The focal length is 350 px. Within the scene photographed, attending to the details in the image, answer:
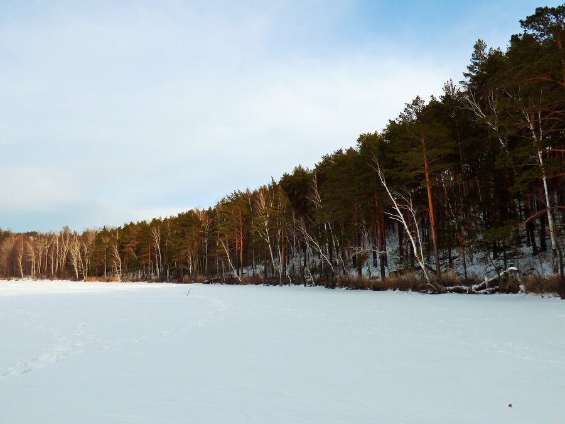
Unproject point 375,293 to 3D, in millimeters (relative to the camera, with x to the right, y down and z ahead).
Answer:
(5526, 4863, 20799)

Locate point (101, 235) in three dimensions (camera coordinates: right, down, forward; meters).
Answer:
(-36.90, 4.91, 73.86)

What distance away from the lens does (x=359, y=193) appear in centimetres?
2532

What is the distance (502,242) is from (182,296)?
67.1 feet

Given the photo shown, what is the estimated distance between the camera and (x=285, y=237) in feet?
120

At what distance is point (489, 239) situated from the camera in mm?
16870

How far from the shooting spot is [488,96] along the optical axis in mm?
21772

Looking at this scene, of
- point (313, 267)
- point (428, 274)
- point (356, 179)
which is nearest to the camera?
point (428, 274)

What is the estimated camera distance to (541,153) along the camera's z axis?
18.4m

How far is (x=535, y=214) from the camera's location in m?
14.5

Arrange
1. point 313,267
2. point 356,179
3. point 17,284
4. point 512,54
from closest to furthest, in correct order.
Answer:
1. point 512,54
2. point 356,179
3. point 313,267
4. point 17,284

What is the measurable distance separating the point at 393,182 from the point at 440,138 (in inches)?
243

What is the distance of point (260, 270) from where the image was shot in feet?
159

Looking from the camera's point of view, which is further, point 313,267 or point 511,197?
point 313,267

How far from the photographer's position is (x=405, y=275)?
2254 cm

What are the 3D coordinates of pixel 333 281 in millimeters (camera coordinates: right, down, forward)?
(4202, 5765, 29018)

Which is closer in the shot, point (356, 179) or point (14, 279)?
point (356, 179)

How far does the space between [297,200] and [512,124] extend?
94.3 ft

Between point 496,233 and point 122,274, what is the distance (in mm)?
73993

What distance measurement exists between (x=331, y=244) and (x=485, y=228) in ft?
48.2

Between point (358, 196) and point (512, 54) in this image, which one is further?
point (358, 196)

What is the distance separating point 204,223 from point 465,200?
119ft

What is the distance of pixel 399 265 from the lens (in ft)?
95.1
